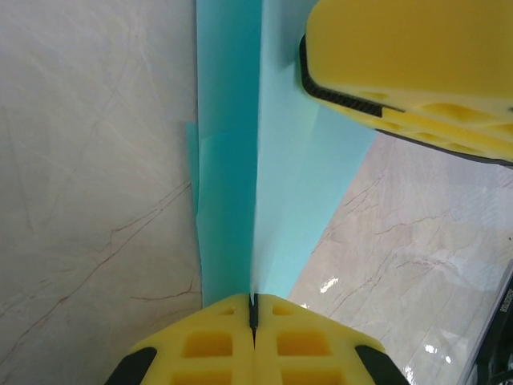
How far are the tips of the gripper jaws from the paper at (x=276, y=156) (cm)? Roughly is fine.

5 centimeters

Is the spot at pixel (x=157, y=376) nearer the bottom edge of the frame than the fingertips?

yes

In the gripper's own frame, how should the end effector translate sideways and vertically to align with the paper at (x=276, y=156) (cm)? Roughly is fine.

right by 1 centimeter, up by 4 centimeters

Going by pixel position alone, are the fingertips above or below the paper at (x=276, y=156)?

below

